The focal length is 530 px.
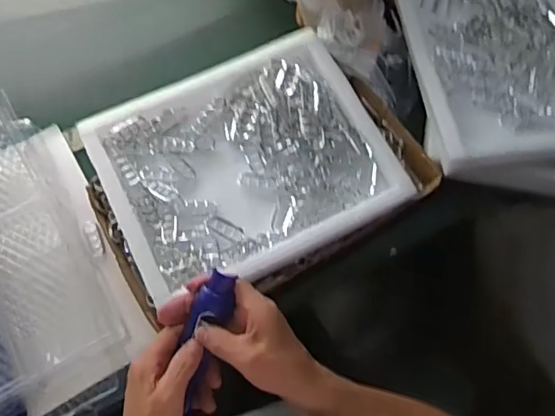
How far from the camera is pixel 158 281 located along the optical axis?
23.79 inches

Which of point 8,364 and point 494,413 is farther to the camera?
point 494,413

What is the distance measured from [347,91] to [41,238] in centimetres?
43.9

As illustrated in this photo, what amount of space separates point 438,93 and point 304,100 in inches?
6.85

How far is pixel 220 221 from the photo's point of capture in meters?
0.65

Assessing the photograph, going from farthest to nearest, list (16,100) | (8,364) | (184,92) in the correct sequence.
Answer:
(16,100) > (184,92) > (8,364)

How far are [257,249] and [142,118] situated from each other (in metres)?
0.24

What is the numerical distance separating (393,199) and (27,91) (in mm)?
584

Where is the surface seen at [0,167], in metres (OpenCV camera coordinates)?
(-0.363, -0.053, 0.696)

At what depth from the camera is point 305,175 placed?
0.68 meters

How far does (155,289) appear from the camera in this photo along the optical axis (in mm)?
597

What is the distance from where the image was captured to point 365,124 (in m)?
0.71

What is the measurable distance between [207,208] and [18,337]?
0.844 ft

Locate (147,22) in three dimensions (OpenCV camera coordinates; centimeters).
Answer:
(-21.4, -30.7, 87.8)

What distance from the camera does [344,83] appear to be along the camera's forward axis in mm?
732

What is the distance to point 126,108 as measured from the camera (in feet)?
2.33

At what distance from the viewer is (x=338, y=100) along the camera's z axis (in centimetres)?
72.1

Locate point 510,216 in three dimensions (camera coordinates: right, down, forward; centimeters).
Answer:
(41.4, 1.5, 94.4)

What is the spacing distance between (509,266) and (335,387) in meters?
0.58

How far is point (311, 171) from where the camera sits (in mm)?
680

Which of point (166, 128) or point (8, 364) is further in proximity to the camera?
point (166, 128)

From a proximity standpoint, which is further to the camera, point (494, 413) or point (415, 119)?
point (494, 413)

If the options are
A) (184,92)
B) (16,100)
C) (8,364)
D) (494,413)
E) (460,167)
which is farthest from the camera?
(494,413)
